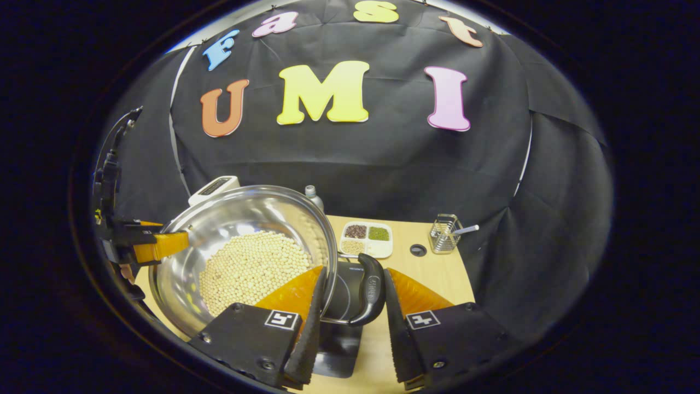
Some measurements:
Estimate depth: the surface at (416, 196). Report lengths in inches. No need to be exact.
27 inches
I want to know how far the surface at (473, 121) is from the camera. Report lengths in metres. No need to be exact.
0.47 metres
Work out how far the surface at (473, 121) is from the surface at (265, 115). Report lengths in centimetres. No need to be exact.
81 centimetres
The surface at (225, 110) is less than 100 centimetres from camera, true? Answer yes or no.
Yes
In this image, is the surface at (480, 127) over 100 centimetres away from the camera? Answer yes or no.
No
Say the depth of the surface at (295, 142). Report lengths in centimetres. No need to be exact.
64 centimetres
